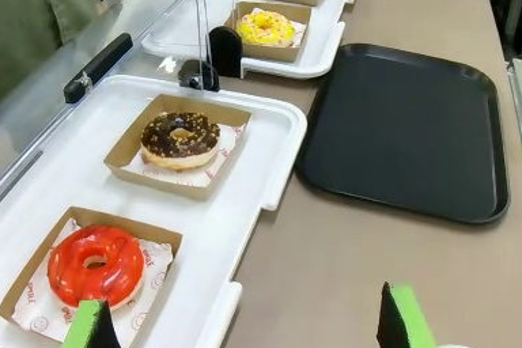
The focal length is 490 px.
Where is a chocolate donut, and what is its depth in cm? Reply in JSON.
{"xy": [180, 140], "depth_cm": 57.4}
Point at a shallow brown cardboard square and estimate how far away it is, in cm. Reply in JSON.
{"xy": [223, 114], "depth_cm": 62.2}
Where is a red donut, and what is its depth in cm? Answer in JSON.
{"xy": [95, 264], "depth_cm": 44.9}
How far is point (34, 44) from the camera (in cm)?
63.6
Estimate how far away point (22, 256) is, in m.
0.49
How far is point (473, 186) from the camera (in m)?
0.53
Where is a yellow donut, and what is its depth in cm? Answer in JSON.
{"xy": [268, 29], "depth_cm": 77.1}
